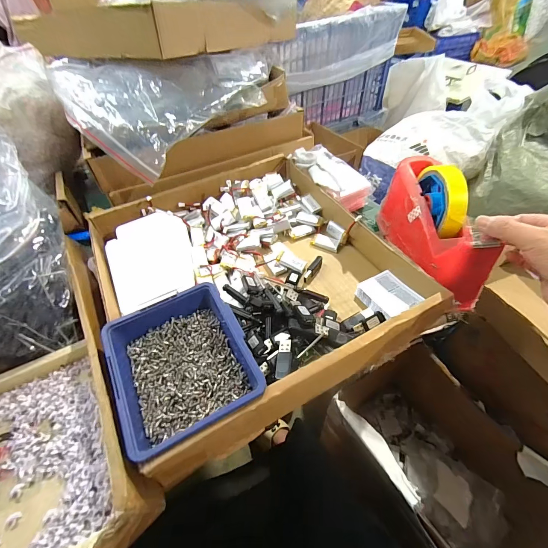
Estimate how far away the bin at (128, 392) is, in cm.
30.5
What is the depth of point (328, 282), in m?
0.378
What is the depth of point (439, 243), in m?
0.353
